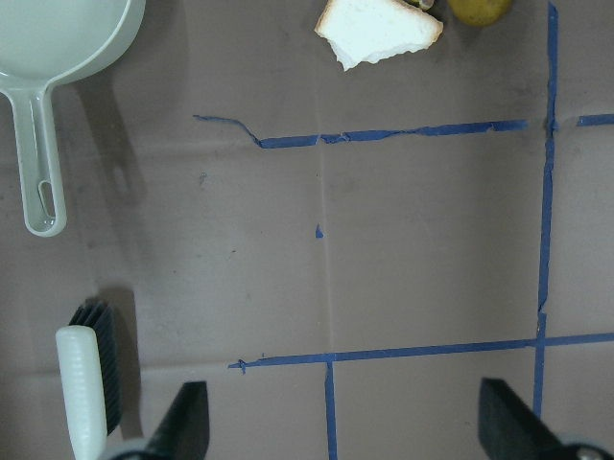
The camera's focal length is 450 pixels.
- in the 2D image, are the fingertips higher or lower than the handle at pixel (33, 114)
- In the 2D image, the fingertips appear lower than the handle at pixel (33, 114).
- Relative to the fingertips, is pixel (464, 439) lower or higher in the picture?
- In the picture, pixel (464, 439) appears lower than the fingertips.
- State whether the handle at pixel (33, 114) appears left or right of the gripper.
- Left!
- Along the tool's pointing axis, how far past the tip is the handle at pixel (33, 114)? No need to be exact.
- The handle at pixel (33, 114): 0.23 metres.
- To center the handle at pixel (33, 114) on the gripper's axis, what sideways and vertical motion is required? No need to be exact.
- Go 0.25 metres left and 0.13 metres up.
